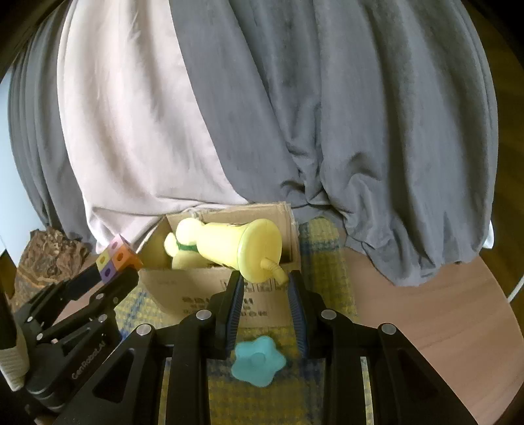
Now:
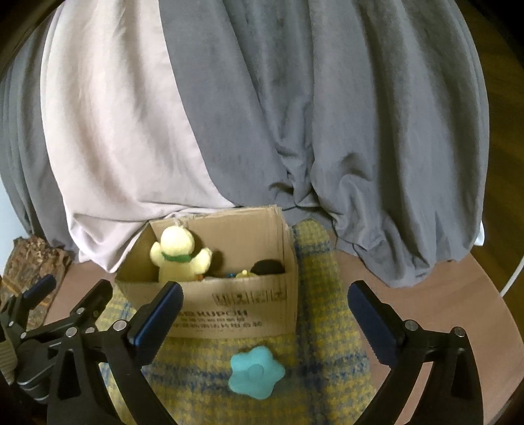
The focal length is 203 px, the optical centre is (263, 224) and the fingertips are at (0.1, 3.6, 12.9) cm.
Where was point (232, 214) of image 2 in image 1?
[244, 209]
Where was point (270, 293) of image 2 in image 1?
[274, 282]
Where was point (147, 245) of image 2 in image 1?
[162, 236]
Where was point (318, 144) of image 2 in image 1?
[326, 143]
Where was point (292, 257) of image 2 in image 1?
[296, 249]
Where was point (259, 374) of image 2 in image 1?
[261, 362]
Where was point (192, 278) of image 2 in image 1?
[203, 266]
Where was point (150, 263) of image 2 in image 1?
[164, 253]
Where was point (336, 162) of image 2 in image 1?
[345, 161]
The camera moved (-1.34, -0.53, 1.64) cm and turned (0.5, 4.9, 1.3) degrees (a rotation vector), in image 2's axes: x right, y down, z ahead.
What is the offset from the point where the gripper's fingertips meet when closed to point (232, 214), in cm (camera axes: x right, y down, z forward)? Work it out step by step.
Match in image 1: (244, 209)
Lens distortion: small
Without the rotation = (244, 209) rotated by (-0.5, -4.9, -1.3) degrees = (226, 211)
Shift in x = 226 - 232 = -6 px, too small to triangulate
Estimated depth ~ 32.3 cm
Right of the camera = (x - centre x) * depth / focal length = (232 - 263) * 32.3 / 203 = -4.9 cm
Down from the camera = (y - centre y) * depth / focal length = (214 - 224) * 32.3 / 203 = -1.6 cm
Offset = (right, down, depth) - fingertips = (-4.9, -1.6, 32.3) - (0.1, 3.6, 12.9) = (-5.0, -5.2, 19.4) cm
Is that point where the fingertips would close? no
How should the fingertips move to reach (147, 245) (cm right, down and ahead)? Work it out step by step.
Match in image 1: (162, 236)
Lens distortion: too large to triangulate
Estimated depth ~ 30.1 cm
Right of the camera ~ -19.6 cm
Down from the camera ~ 3.4 cm
Offset = (right, down, depth) - fingertips = (-19.6, 3.4, 30.1) - (0.1, 3.6, 12.9) = (-19.7, -0.2, 17.2) cm
Is that point where the fingertips would close? no
